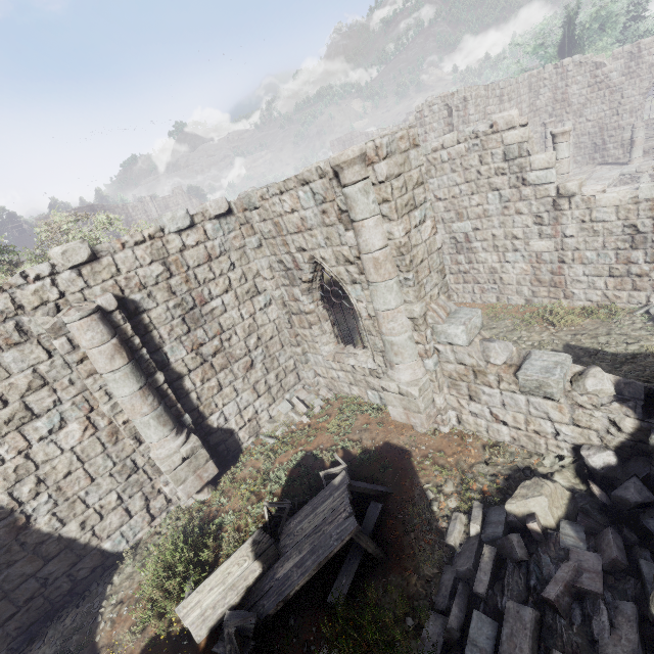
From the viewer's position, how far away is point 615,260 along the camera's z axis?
30.7 ft

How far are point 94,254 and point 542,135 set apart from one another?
30.5 m

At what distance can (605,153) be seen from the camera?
22.7 metres

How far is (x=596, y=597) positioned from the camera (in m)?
3.99

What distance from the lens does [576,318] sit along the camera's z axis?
9906mm

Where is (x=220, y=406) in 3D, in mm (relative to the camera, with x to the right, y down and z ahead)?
(-3023, 2242, 9258)

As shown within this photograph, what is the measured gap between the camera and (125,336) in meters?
7.20

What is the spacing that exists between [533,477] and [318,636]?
4427 mm

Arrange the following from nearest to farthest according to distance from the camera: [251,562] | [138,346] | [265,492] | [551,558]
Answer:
[551,558]
[251,562]
[138,346]
[265,492]

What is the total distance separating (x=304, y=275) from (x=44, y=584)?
8834 mm

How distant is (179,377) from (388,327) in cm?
547

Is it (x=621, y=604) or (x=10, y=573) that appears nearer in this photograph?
(x=621, y=604)

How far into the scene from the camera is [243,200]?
28.8 feet

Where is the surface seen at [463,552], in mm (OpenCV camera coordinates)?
(2242, 3704, 5375)

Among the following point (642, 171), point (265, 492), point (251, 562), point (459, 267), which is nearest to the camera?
point (251, 562)

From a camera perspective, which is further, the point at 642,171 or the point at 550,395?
the point at 642,171

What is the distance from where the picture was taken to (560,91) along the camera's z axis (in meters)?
22.8

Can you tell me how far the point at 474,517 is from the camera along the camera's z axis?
5.70 metres

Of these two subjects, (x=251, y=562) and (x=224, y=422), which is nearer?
(x=251, y=562)

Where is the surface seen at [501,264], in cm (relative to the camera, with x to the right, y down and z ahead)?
(623, -225, 1169)

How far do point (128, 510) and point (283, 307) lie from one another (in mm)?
6448

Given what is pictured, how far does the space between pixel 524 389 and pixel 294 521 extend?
5183 mm

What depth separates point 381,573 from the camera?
565 centimetres
